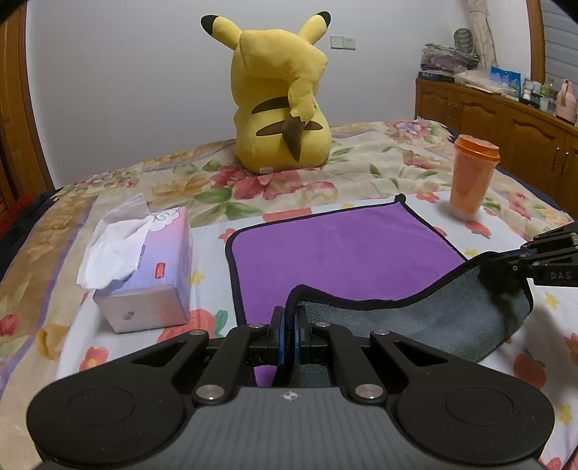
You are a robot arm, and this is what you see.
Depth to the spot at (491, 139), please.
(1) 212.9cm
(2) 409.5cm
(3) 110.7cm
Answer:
(3)
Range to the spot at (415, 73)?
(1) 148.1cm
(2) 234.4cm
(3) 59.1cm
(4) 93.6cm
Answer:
(1)
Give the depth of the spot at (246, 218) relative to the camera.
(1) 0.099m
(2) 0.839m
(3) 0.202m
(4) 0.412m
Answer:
(4)
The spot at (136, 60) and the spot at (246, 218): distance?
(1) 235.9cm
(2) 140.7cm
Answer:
(2)
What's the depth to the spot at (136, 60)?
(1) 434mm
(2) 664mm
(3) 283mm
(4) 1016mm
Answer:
(4)
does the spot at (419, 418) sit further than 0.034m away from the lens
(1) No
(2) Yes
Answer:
(2)
